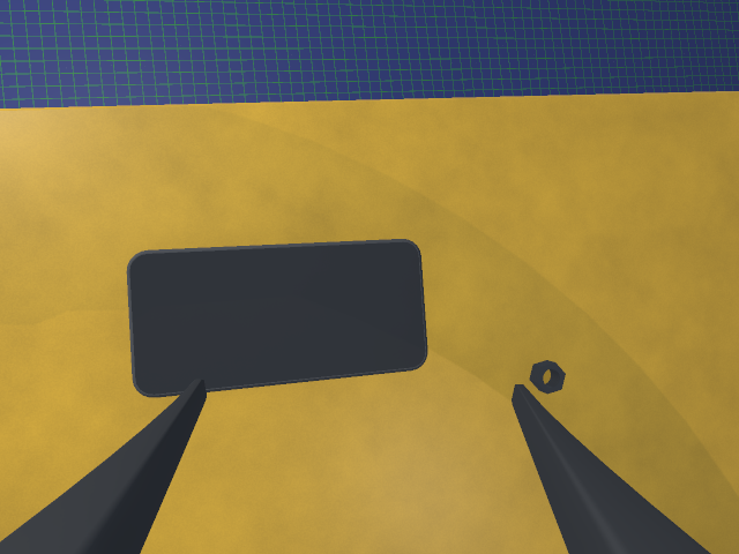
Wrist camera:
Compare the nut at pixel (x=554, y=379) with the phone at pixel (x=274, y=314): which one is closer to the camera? The phone.
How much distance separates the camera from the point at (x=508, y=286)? About 246 millimetres.
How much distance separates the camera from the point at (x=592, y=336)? About 255 millimetres.
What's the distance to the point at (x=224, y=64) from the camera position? About 1040 millimetres.
